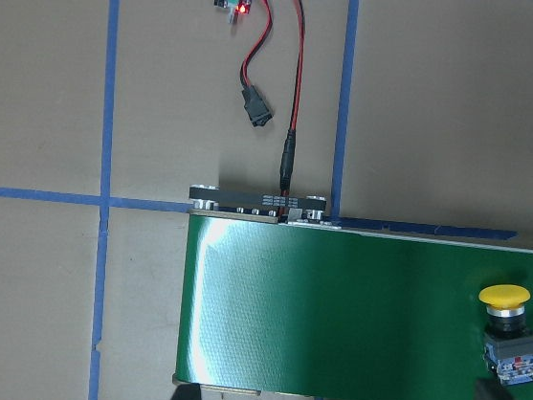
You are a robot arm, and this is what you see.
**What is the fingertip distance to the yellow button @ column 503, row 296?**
26.2 centimetres.

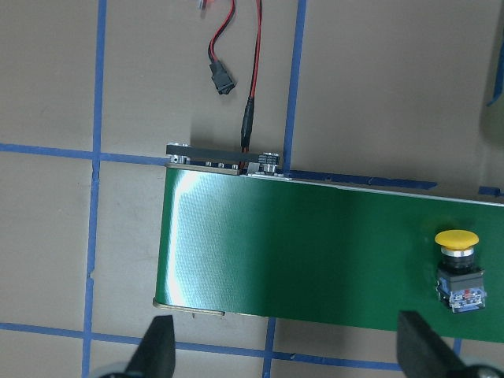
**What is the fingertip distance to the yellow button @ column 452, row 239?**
28.2 centimetres.

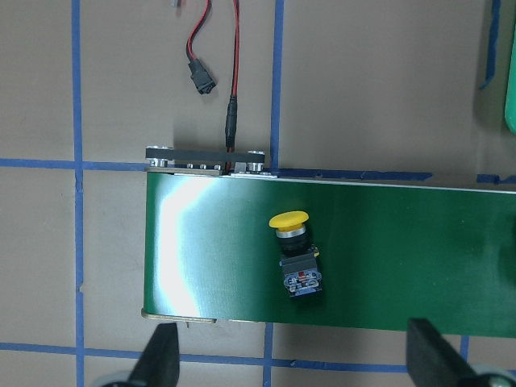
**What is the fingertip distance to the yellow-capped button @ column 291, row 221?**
20.8 centimetres.

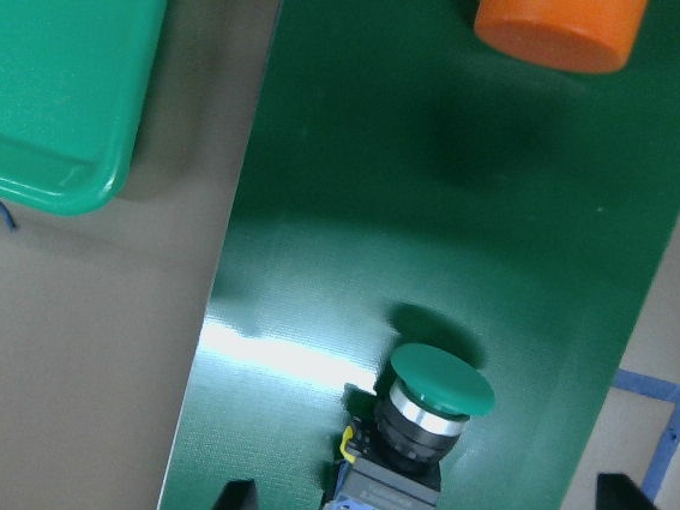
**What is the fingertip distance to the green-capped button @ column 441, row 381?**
3.6 centimetres.

